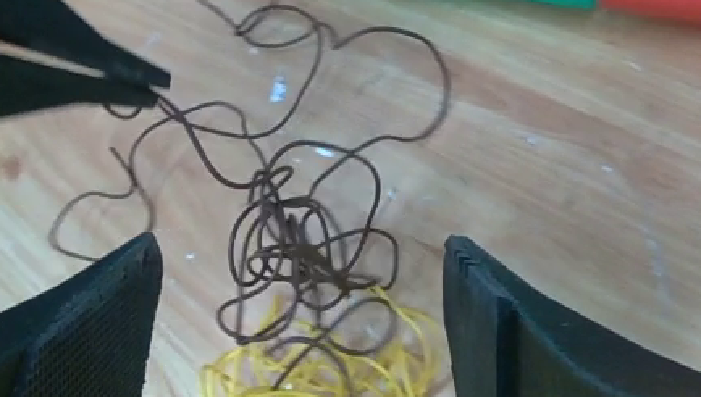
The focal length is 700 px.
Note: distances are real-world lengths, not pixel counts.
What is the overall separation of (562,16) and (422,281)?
11.8 centimetres

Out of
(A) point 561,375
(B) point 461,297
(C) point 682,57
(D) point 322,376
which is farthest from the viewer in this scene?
(D) point 322,376

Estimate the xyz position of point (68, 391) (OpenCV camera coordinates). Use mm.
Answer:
(-39, 26, 96)

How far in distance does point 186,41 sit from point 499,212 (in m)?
0.190

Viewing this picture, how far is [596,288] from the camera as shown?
24.3 cm

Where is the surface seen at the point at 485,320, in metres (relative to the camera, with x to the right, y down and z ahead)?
(0.021, 0.019, 0.111)

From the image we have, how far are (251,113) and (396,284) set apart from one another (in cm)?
11.1

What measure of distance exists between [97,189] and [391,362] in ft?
0.600

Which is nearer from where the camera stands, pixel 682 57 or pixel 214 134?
pixel 682 57

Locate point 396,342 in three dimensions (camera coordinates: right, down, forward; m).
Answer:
(0.017, 0.054, 0.266)

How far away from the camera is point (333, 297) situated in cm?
28.2

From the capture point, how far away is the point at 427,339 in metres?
0.262

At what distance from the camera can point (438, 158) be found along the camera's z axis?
0.279 m

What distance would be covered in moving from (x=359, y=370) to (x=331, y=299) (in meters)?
0.030

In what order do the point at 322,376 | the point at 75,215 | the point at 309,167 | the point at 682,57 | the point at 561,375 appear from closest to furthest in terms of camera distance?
1. the point at 561,375
2. the point at 682,57
3. the point at 322,376
4. the point at 309,167
5. the point at 75,215

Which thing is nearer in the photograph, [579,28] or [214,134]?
[579,28]

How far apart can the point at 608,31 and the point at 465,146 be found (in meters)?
0.069

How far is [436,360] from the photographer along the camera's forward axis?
25.8 cm

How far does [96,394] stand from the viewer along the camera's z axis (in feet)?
0.353

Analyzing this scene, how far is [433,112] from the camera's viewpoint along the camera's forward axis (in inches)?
11.24

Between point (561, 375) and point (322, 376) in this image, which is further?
point (322, 376)

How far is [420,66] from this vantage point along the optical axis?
294 mm

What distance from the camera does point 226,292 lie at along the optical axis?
30.5 centimetres
